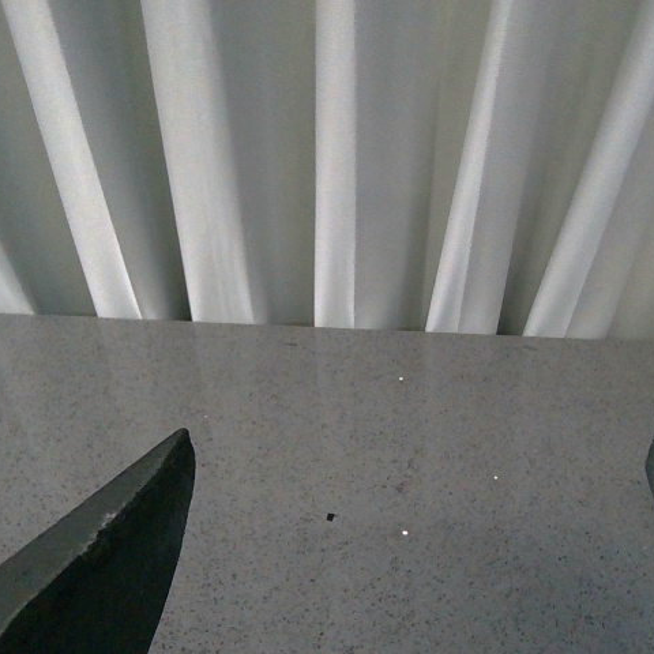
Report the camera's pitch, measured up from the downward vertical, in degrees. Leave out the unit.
59

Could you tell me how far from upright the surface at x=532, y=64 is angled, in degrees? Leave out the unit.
3

